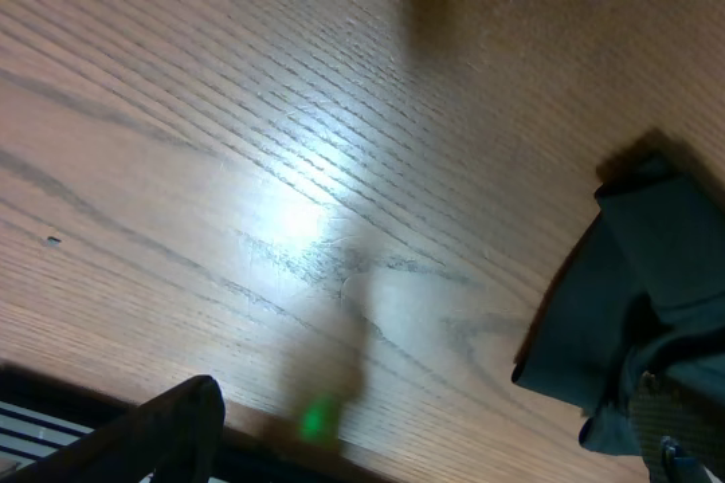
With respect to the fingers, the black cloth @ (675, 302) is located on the right.
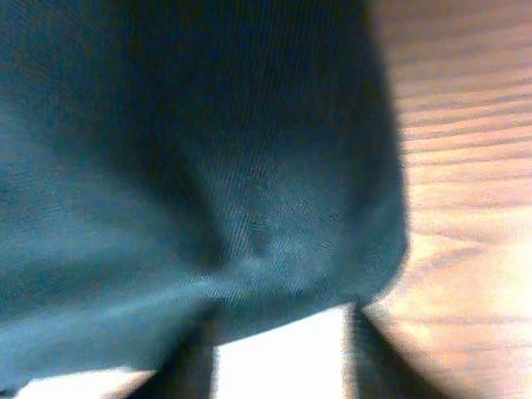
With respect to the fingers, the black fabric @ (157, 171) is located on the left.
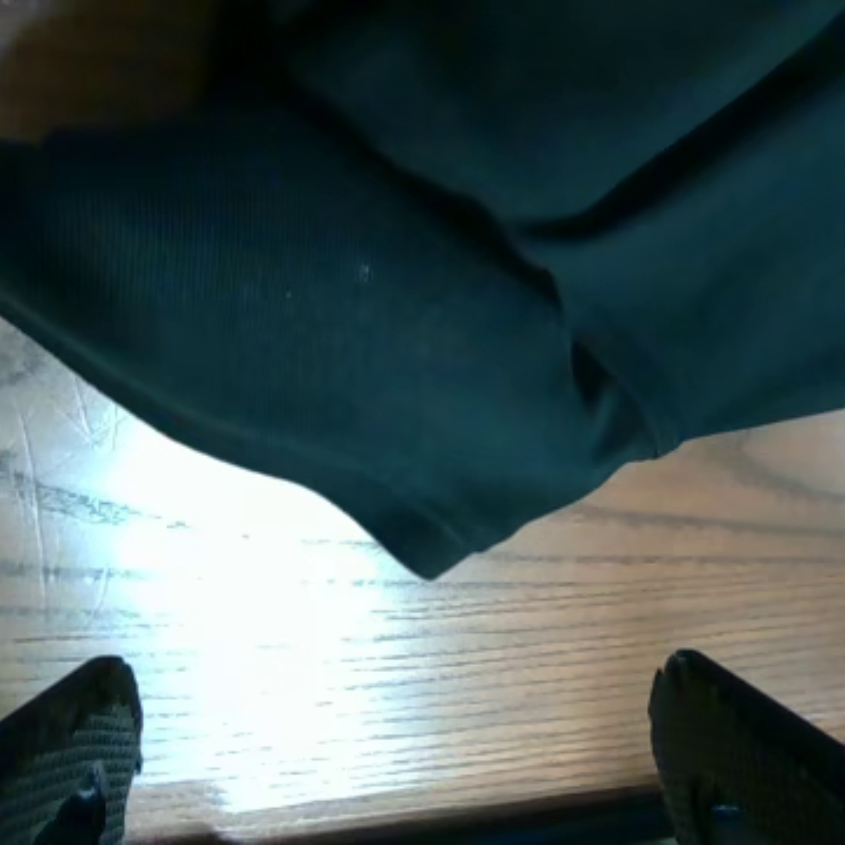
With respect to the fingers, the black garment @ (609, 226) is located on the right.
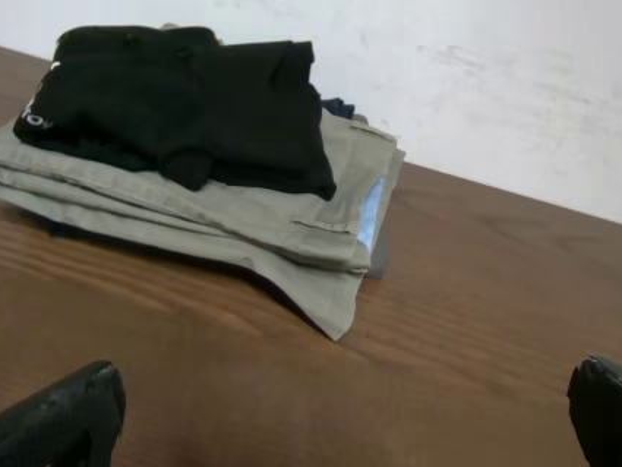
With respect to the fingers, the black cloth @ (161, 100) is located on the left.
